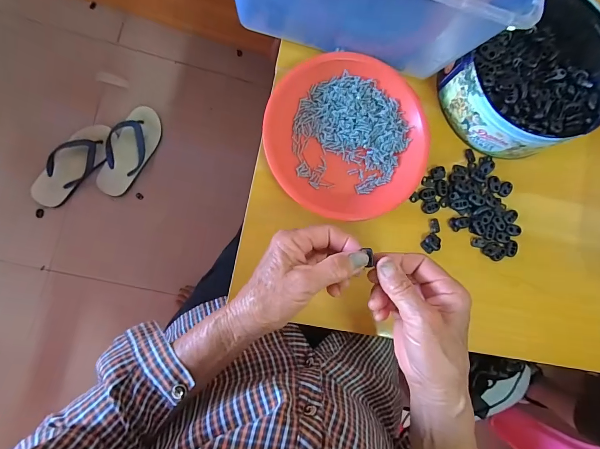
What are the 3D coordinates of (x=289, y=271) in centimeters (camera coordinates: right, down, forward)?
(-0.9, 4.1, 28.4)

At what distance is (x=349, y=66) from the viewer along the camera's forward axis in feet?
1.295

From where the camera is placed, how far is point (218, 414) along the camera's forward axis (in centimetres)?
29.7

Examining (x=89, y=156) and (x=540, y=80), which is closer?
(x=540, y=80)

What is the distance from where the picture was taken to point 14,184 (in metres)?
0.786

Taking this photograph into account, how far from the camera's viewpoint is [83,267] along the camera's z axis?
82.6cm

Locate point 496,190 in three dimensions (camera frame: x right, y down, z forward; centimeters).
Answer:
(25.5, -4.4, 43.1)

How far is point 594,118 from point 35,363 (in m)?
1.160

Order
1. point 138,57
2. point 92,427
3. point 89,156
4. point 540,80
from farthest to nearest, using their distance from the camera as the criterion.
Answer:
point 138,57, point 89,156, point 540,80, point 92,427

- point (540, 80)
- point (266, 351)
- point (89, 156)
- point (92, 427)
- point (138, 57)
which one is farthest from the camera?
point (138, 57)

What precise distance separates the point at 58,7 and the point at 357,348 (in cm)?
106.7

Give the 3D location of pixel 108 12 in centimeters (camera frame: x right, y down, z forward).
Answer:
(-48.8, -54.1, 84.4)

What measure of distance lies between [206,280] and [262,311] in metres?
0.259

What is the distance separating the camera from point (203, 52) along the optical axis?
871mm

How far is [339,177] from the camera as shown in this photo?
0.405 metres

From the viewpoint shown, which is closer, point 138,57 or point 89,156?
point 89,156

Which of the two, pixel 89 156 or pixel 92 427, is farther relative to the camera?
pixel 89 156

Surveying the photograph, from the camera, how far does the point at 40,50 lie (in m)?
0.830

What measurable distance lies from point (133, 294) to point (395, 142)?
78.5 centimetres

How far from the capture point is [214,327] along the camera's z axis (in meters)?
0.294

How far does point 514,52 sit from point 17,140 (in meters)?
1.021

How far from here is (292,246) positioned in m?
0.293

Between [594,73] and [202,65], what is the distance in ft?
2.655
